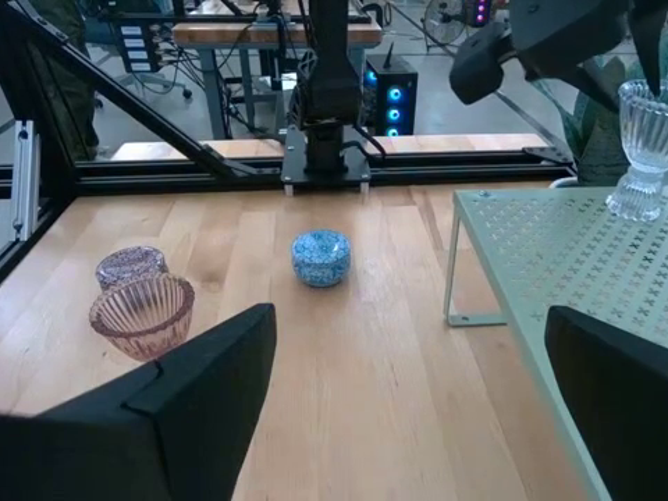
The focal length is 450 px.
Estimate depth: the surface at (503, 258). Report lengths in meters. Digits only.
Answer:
0.286
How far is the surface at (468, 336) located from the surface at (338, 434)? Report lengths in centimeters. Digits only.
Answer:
15.5
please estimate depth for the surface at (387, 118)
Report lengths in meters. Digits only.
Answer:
2.760
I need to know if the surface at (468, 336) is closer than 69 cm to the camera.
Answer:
Yes.
